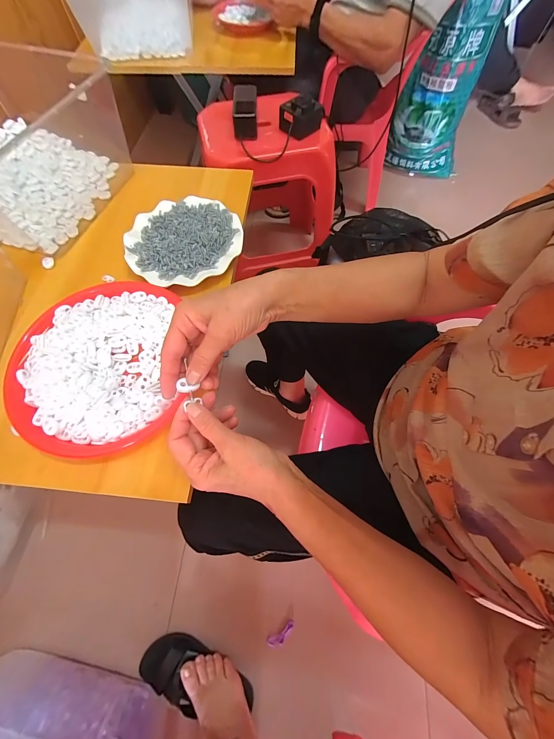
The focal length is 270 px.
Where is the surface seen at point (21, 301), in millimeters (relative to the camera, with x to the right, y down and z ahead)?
(-388, -103, 417)

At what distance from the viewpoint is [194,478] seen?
0.247m

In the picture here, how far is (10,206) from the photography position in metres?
0.466

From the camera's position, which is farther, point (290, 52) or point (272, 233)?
point (272, 233)

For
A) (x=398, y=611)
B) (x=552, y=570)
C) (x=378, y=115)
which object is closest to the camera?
(x=552, y=570)

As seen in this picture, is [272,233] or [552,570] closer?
[552,570]

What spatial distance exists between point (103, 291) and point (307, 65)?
0.894m

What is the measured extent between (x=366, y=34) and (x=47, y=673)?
5.364 feet

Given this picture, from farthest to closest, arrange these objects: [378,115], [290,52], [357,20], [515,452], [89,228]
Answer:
1. [378,115]
2. [290,52]
3. [357,20]
4. [89,228]
5. [515,452]

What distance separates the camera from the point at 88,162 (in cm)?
51.6

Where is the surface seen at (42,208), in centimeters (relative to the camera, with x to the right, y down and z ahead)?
(-40.6, -27.9, 47.5)

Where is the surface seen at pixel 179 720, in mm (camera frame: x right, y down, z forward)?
(-196, 706, 552)

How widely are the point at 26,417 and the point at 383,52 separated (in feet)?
3.542

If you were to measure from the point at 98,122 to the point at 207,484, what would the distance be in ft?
2.124

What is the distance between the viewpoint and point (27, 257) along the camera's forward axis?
44.4cm

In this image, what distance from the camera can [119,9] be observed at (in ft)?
2.077

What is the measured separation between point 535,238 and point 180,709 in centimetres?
94.6

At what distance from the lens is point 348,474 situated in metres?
0.432

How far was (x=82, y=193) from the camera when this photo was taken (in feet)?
1.617

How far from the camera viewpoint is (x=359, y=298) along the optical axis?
317 millimetres

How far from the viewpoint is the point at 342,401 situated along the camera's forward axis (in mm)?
519

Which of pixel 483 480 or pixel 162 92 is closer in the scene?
pixel 483 480

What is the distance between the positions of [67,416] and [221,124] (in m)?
0.730
